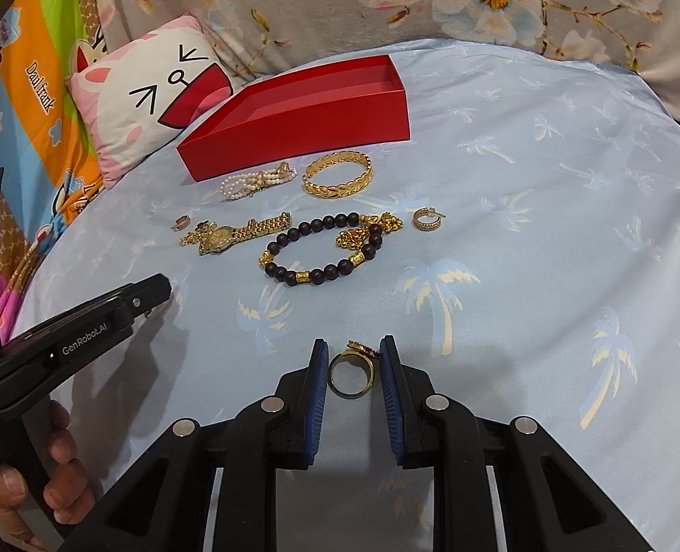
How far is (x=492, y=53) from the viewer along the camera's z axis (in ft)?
1.173

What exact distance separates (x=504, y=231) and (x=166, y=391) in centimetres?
21.7

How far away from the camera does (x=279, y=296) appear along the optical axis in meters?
0.163

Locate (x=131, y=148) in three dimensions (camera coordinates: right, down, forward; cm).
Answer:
(-42.1, -25.3, 43.6)

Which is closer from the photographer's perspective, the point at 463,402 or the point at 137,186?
the point at 463,402

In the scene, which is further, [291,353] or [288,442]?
[291,353]

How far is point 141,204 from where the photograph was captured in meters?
0.312

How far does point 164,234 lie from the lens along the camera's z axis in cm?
24.3

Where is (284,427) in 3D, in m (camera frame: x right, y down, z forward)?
(-0.016, 0.041, 0.071)

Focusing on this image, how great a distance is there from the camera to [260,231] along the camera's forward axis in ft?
0.654

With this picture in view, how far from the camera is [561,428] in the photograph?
8.0cm

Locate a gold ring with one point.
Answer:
(352, 374)

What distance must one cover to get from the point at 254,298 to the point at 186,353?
5.4 cm

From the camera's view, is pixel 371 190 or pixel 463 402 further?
pixel 371 190

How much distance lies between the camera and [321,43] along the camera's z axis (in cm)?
48.8

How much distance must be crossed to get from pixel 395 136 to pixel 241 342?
21.6cm

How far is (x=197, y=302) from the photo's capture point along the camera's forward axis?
0.175m

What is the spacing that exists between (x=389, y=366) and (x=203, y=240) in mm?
176
